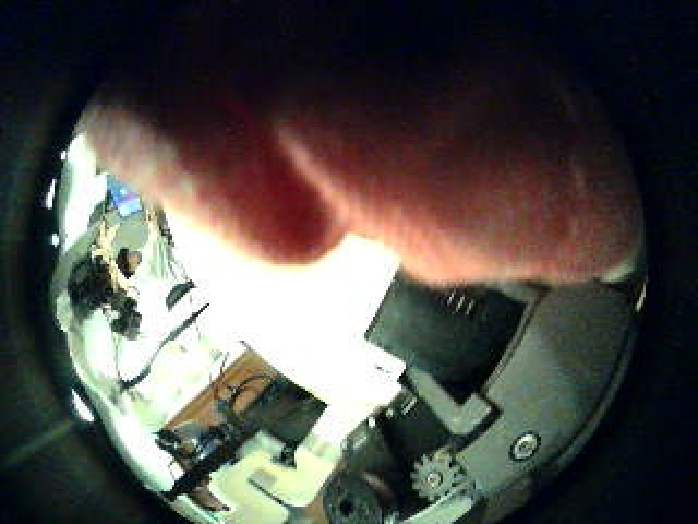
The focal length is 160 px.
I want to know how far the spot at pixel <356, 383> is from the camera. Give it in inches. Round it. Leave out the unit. 6
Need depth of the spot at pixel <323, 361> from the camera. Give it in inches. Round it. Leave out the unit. 6
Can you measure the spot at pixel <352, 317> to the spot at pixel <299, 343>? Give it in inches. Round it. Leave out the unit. 4
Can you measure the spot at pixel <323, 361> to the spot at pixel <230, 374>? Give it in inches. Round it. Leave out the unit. 71
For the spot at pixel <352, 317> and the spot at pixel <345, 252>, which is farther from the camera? spot at pixel <352, 317>
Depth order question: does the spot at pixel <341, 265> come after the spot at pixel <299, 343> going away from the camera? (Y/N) N.
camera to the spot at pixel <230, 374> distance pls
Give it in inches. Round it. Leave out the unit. 46
